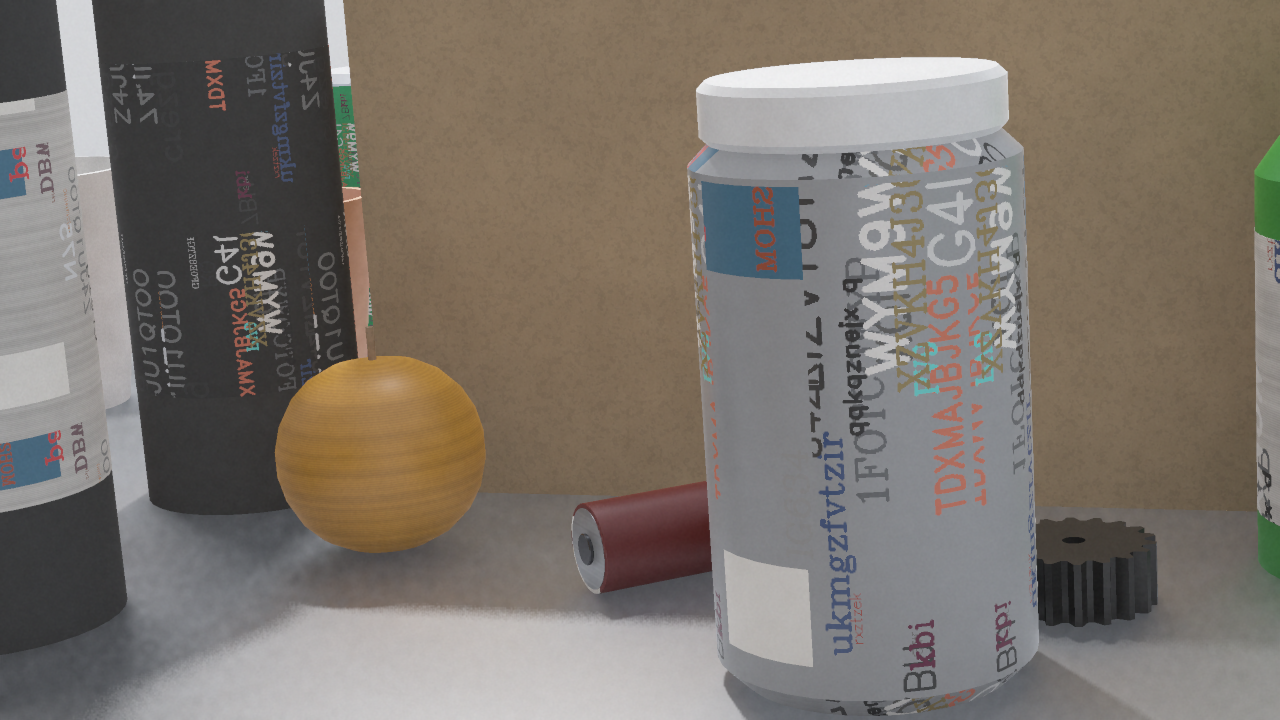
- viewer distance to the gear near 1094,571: 23 inches.
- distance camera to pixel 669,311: 28 inches.
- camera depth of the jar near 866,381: 20 inches.
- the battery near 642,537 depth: 25 inches.
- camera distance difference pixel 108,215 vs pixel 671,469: 7 inches.
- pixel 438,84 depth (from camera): 29 inches.
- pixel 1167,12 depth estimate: 26 inches.
